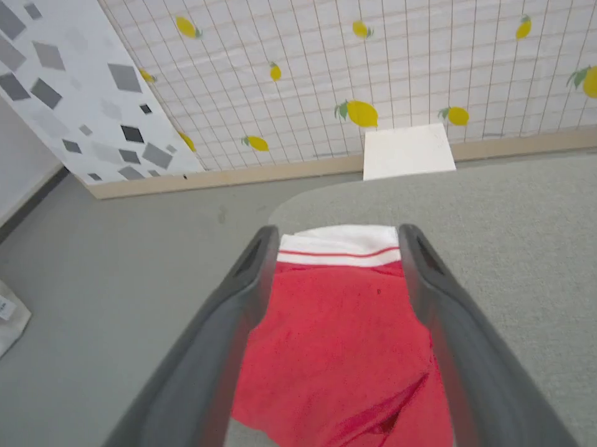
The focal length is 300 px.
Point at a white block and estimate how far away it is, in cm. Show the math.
Pixel: (405, 151)
Opposite edges: (364, 155), (449, 146)
Size in pixels = √((449 - 364)² + (155 - 146)²) = 85 px
True size ≈ 21.4 cm
Distance from the camera = focal length × true size / size in pixels = 300 × 21.4 / 85 = 75.5 cm
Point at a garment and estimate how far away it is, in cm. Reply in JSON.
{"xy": [339, 388], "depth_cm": 19.2}
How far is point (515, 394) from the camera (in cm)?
5.3
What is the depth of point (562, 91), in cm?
73.3
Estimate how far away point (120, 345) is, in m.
0.762
